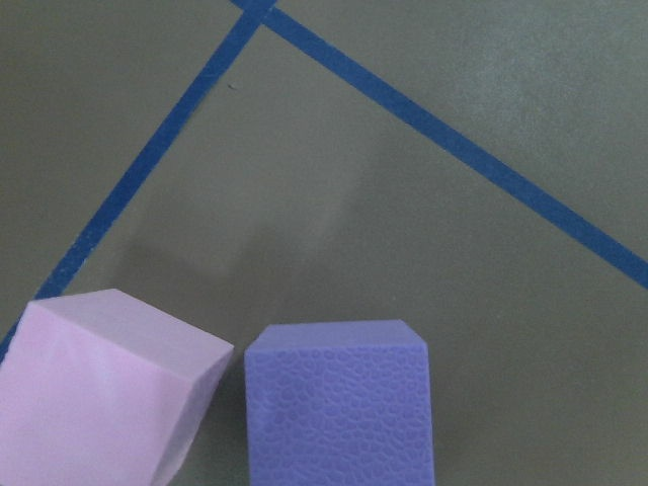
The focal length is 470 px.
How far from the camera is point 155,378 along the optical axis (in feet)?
0.51

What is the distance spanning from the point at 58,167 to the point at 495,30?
0.706 feet

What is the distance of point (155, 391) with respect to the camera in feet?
0.51

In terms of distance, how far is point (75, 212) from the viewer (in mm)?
220

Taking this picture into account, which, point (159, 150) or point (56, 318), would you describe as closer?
point (56, 318)

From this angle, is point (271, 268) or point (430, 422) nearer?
point (430, 422)

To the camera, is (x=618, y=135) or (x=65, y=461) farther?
(x=618, y=135)

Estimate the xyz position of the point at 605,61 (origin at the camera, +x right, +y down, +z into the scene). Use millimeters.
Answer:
(130, -83, 215)

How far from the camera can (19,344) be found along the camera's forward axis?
0.512ft

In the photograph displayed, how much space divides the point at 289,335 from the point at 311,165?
8.2 cm

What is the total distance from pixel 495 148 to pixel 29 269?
0.739 feet

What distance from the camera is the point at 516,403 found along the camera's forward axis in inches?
8.39

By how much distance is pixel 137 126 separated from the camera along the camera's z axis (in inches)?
8.68

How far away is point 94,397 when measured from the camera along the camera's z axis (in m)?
0.15

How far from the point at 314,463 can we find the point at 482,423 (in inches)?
3.84

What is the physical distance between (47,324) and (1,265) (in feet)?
0.29

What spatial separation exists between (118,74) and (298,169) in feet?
0.32

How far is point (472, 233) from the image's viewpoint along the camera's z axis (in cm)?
21.5

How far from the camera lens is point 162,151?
8.65 inches

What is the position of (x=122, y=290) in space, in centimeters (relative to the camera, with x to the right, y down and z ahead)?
(-9.5, 2.3, 21.9)

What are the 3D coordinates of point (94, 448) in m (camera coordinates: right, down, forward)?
(-0.076, 0.068, 0.154)
